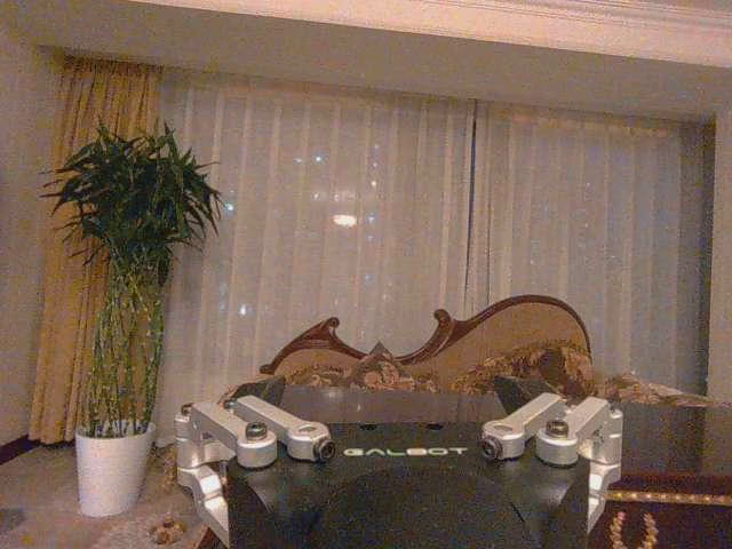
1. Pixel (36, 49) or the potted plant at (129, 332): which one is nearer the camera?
I'd say the potted plant at (129, 332).
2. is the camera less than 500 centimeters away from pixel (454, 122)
Yep.
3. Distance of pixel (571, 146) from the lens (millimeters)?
The depth is 3132 millimeters.
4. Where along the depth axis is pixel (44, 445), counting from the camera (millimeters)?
2686 millimeters from the camera.
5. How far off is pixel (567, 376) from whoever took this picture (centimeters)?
209.5 centimeters from the camera.
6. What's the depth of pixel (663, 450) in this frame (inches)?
Approximately 29.9 inches.
